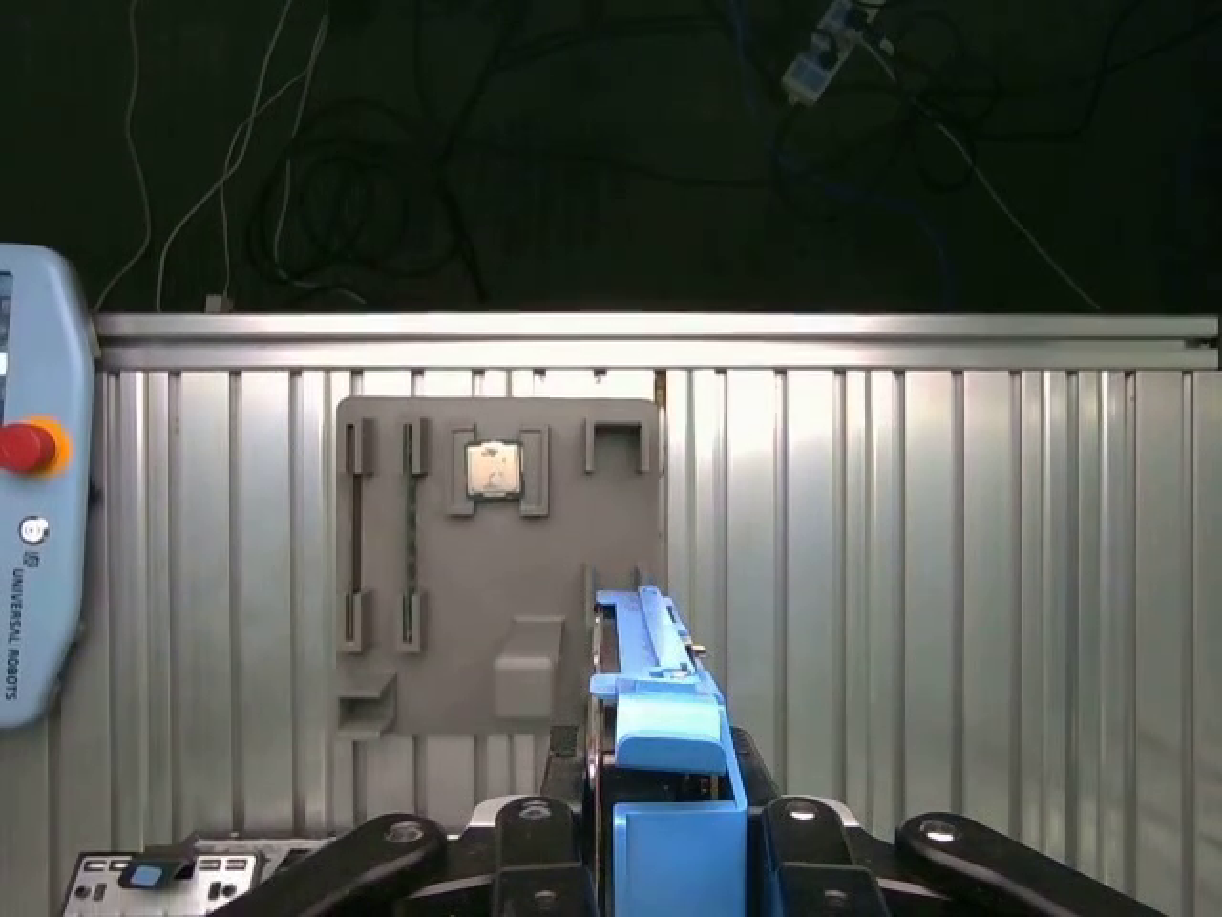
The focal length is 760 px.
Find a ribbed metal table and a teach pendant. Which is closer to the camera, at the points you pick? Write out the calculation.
Ribbed metal table: at (955, 575), depth ≈ 50.1 cm
Teach pendant: at (37, 554), depth ≈ 45.2 cm
Depths: 45.2 < 50.1
Closer: teach pendant
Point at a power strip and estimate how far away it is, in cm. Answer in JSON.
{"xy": [831, 41], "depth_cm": 131.2}
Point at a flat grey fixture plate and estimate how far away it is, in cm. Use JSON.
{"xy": [556, 575], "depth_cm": 48.6}
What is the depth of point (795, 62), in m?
1.315
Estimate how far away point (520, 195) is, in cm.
130.2
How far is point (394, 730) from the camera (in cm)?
48.5
